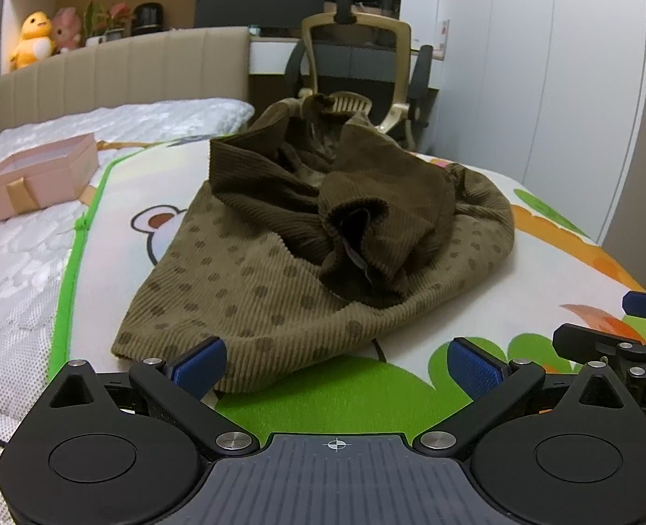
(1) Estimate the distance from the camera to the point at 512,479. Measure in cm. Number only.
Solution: 4.6
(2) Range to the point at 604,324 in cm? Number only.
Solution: 25.4
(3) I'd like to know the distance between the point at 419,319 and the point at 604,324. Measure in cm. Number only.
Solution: 19.9
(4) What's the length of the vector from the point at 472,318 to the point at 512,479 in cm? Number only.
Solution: 23.5
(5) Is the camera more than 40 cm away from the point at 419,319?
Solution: No.
